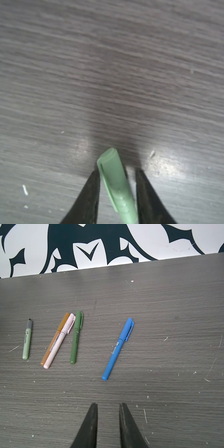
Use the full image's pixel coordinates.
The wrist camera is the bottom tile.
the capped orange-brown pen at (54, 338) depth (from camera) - 11.1 inches
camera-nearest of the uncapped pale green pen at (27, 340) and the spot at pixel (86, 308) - the uncapped pale green pen at (27, 340)
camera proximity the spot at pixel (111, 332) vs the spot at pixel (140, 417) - the spot at pixel (140, 417)
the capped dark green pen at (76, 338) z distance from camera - 10.8 inches
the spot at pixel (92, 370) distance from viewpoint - 9.3 inches
